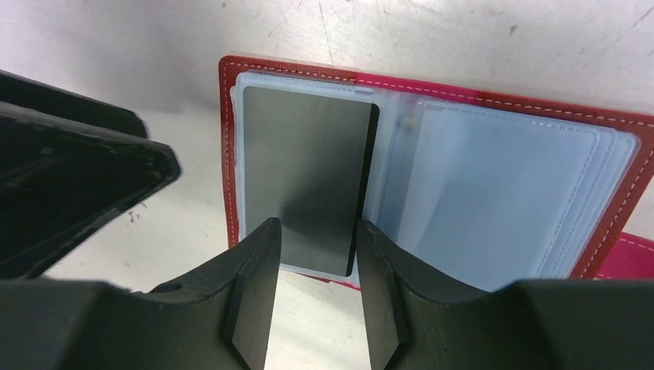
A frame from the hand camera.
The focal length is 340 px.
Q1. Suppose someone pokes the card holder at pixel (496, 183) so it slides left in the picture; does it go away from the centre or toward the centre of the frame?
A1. toward the centre

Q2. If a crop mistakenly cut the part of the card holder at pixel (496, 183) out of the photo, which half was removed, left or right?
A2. right

